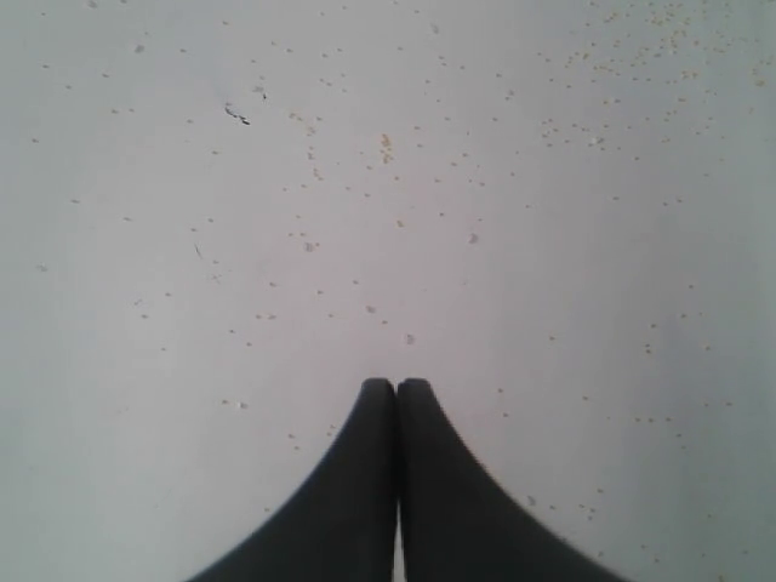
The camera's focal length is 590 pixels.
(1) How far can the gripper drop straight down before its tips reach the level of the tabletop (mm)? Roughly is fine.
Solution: 161 mm
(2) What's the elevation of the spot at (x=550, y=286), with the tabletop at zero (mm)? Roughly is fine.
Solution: 0 mm
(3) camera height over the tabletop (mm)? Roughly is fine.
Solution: 284 mm
